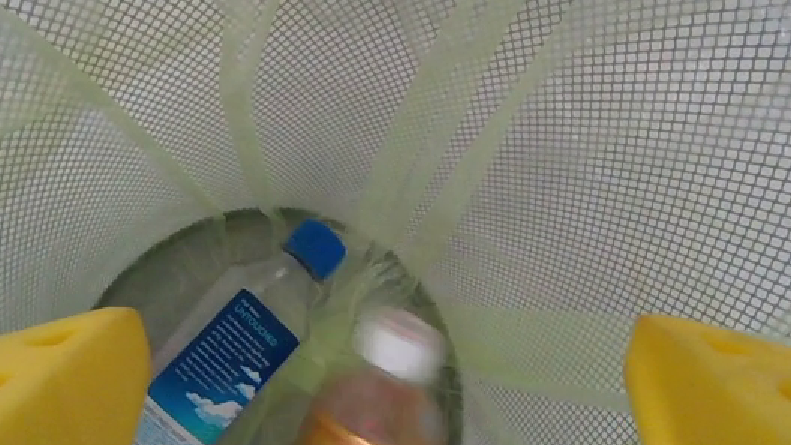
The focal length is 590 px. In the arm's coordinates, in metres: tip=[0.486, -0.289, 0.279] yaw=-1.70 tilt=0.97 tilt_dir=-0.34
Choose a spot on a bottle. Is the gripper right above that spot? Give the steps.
Bottle: at (231, 342)
Where the gripper would land: (257, 393)
Error right in the image ≈ -0.015 m
Error up in the image ≈ 0.022 m
Image right, in the arm's axes = (cos(yaw), sin(yaw)) = (cos(-1.70), sin(-1.70)) = (-0.129, -0.992)
Image up, in the arm's axes = (-sin(yaw), cos(yaw)) = (0.992, -0.129)
Move = error right × image right + error up × image up = -0.015 × (-0.129, -0.992) + 0.022 × (0.992, -0.129) = (0.024, 0.012) m
New position = tip + move = (0.486, -0.289) + (0.024, 0.012) = (0.510, -0.277) m
Length of the move = √(0.024² + 0.012²) = 0.027 m
Lined up (within 0.02 m)? 0.027 ≥ 0.02, so no
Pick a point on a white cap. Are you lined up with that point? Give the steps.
White cap: at (399, 342)
Where the gripper would land: (257, 393)
Error right in the image ≈ 0.081 m
Error up in the image ≈ 0.032 m
Image right, in the arm's axes = (cos(yaw), sin(yaw)) = (cos(-1.70), sin(-1.70)) = (-0.129, -0.992)
Image up, in the arm's axes = (-sin(yaw), cos(yaw)) = (0.992, -0.129)
Move = error right × image right + error up × image up = 0.081 × (-0.129, -0.992) + 0.032 × (0.992, -0.129) = (0.021, -0.084) m
New position = tip + move = (0.486, -0.289) + (0.021, -0.084) = (0.507, -0.373) m
Length of the move = √(0.021² + (-0.084)²) = 0.087 m
Lined up (within 0.02 m)? 0.087 ≥ 0.02, so no
